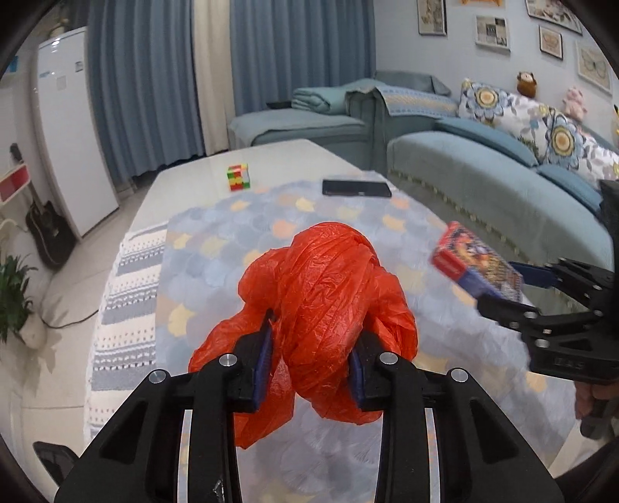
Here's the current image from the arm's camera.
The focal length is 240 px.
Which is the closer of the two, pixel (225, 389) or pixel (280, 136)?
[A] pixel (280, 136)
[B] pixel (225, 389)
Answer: [B] pixel (225, 389)
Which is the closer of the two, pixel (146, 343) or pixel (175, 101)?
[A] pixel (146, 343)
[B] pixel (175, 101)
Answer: [A] pixel (146, 343)
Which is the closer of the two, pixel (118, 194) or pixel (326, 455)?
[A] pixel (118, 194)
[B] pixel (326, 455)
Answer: [B] pixel (326, 455)
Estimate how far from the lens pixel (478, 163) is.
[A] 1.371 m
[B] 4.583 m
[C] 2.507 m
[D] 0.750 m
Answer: [D] 0.750 m
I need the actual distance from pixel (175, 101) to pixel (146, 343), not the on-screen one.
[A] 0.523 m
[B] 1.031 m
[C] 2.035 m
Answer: [C] 2.035 m
